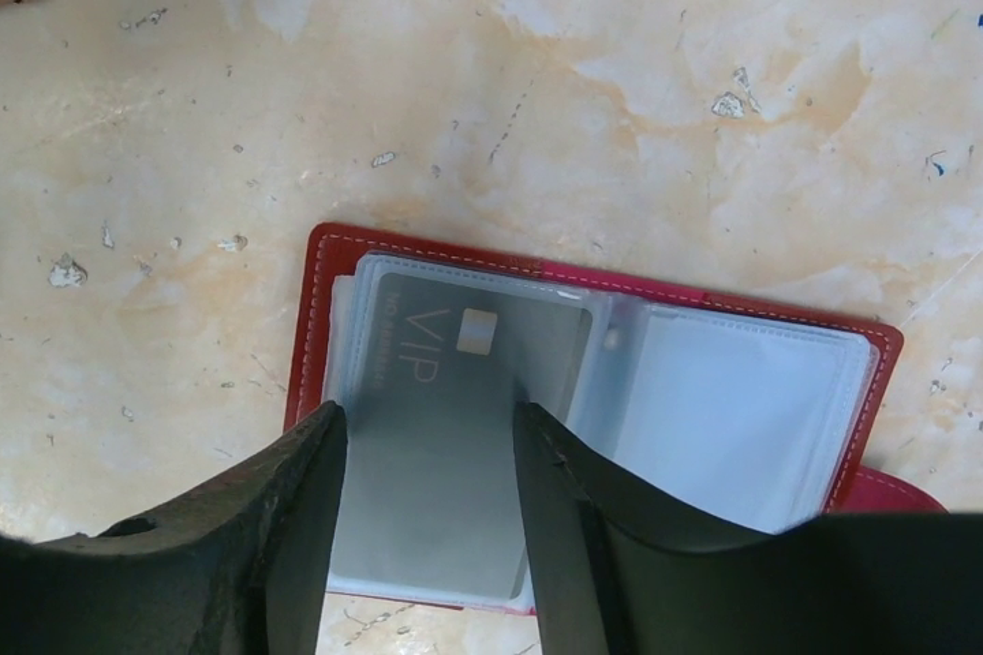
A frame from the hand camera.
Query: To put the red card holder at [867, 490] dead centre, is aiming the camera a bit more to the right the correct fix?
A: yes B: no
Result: A
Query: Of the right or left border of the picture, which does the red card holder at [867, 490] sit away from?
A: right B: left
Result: B
